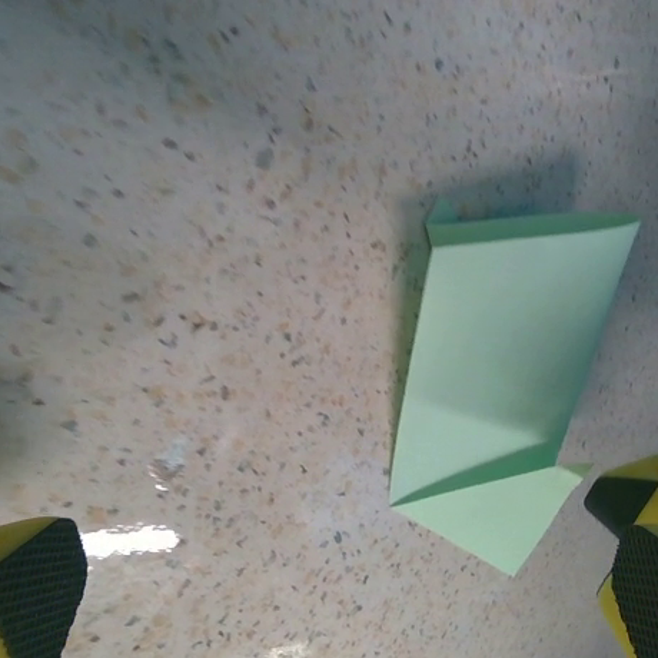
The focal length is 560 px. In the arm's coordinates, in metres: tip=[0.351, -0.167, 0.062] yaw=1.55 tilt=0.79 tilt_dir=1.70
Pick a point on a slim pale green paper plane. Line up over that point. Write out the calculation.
Slim pale green paper plane: pixel (519, 289)
Where the gripper would land: (188, 432)
Gap right in the image ≈ 0.104 m
Gap up in the image ≈ 0.017 m
Image right, in the arm's axes = (cos(yaw), sin(yaw)) = (cos(1.55), sin(1.55)) = (0.021, 1.000)
Image up, in the arm's axes = (-sin(yaw), cos(yaw)) = (-1.000, 0.021)
Move = gap right · image right + gap up · image up = 0.104 · (0.021, 1.000) + 0.017 · (-1.000, 0.021) = (-0.015, 0.104) m
New position = tip + move = (0.351, -0.167) + (-0.015, 0.104) = (0.336, -0.063) m
Length of the move = √((-0.015)² + 0.104²) = 0.105 m
Lined up before moving (within 0.02 m)? 0.105 ≥ 0.02, so no
